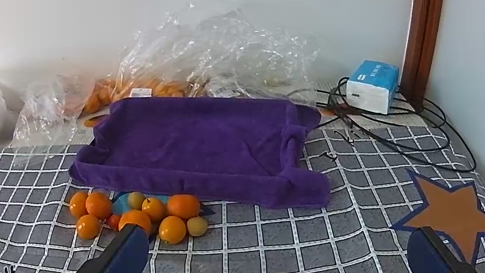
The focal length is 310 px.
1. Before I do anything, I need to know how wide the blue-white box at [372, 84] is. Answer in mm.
I'd put it at 96 millimeters.
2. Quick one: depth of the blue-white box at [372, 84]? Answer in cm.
It's roughly 57.0 centimeters from the lens.
